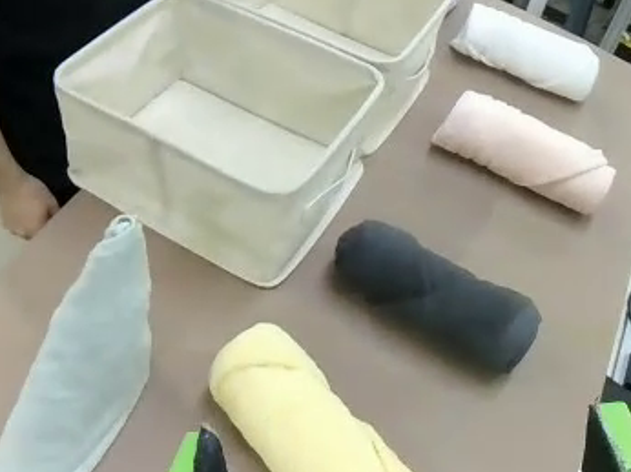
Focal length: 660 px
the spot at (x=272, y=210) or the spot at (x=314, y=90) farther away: The spot at (x=314, y=90)
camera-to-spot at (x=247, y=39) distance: 730 mm
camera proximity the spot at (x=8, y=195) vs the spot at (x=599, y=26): The spot at (x=8, y=195)
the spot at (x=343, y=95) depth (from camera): 715 mm
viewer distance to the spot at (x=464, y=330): 597 mm
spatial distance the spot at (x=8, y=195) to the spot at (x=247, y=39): 374 mm
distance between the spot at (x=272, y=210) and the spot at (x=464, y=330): 208 mm
